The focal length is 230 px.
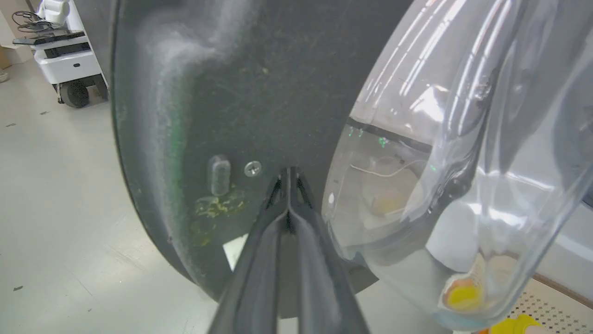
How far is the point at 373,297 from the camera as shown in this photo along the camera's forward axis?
1.765ft
